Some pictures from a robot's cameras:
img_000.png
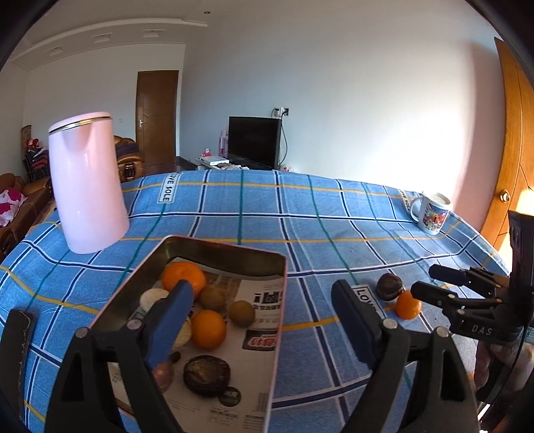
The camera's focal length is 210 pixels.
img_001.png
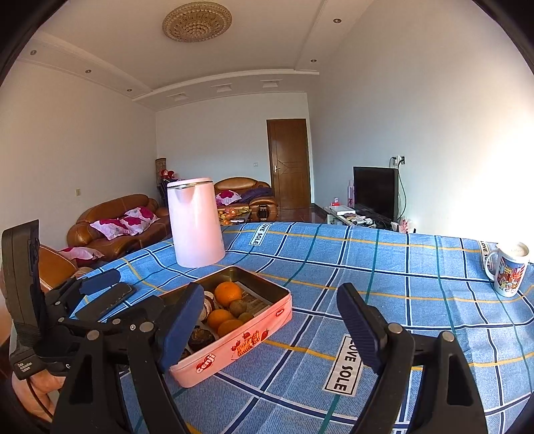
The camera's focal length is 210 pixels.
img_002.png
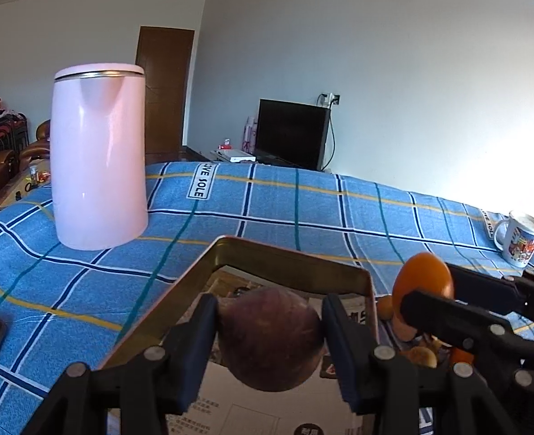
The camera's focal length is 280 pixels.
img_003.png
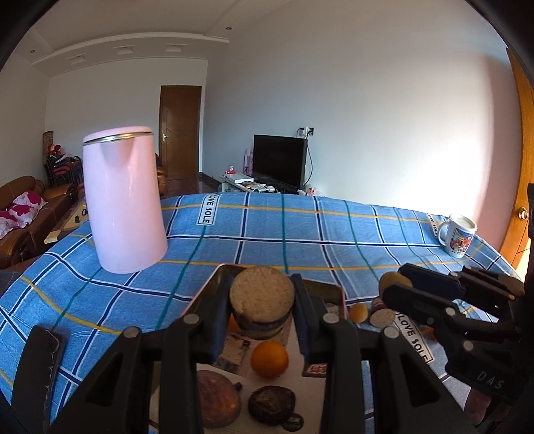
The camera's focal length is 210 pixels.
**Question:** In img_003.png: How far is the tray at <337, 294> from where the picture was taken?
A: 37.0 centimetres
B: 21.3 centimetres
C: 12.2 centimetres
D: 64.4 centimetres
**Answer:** B: 21.3 centimetres

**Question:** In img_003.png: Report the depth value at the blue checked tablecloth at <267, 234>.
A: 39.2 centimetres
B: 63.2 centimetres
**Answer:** A: 39.2 centimetres

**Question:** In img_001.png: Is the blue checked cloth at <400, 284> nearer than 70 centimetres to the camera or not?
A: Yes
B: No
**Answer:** A: Yes

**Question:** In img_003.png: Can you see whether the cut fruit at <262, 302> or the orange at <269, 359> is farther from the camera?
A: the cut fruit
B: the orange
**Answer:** B: the orange

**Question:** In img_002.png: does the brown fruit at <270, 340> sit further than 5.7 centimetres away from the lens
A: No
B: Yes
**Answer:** B: Yes

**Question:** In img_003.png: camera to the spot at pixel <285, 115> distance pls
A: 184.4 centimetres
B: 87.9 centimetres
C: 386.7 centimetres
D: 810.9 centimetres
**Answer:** A: 184.4 centimetres

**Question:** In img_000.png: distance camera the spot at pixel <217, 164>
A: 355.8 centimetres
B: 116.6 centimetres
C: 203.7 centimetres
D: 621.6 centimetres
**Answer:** C: 203.7 centimetres

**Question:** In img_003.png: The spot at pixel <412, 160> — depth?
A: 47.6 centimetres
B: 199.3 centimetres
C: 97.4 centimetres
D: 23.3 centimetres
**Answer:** C: 97.4 centimetres

